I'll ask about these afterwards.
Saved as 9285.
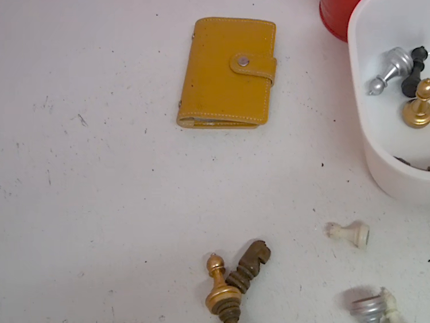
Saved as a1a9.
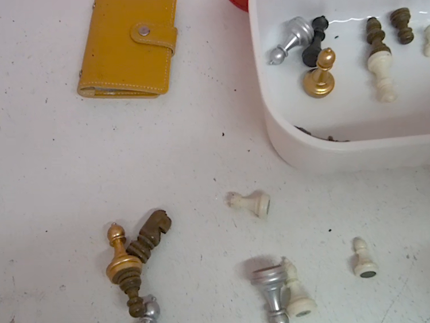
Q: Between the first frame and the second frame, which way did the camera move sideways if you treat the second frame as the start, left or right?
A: left
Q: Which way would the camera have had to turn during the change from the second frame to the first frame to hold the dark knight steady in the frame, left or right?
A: right
